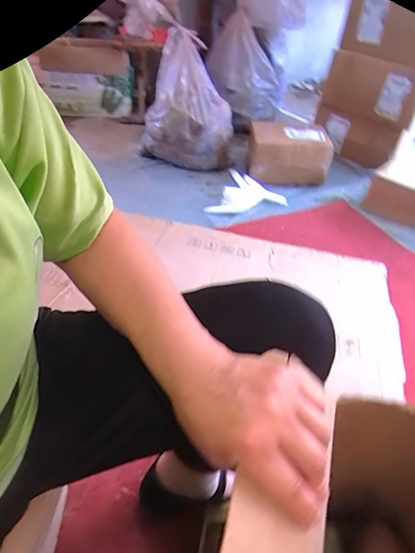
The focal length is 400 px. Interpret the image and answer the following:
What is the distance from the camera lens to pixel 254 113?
1693mm

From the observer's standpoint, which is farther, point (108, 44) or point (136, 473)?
point (108, 44)

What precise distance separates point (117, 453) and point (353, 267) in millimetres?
821

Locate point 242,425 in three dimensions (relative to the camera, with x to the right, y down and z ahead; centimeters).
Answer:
(2.1, 9.2, 24.9)

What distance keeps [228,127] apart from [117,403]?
3.960 feet

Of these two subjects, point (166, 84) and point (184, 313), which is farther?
point (166, 84)

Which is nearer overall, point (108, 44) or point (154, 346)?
point (154, 346)

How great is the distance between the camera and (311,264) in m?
1.089

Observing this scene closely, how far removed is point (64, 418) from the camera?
49.8cm

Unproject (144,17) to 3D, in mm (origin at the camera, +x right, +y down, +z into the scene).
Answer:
(-186, -766, 1195)

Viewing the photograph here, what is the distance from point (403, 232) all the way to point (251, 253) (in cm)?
60.1

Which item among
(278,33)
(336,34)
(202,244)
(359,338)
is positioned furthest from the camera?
(336,34)

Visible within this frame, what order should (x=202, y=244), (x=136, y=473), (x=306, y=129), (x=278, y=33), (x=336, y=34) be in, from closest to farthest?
(x=136, y=473), (x=202, y=244), (x=306, y=129), (x=278, y=33), (x=336, y=34)

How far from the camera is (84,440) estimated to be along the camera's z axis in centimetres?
49.3

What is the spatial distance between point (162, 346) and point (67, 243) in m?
0.139

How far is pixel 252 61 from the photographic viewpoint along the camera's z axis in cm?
163.1

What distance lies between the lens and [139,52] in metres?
1.706

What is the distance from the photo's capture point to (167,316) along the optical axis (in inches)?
12.89

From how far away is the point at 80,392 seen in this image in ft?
1.656

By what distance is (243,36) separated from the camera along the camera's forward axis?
5.315 ft

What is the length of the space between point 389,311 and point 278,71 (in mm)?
1208

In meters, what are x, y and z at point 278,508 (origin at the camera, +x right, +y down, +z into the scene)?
(0.044, 0.142, 0.248)

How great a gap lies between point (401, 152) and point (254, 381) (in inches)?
80.22
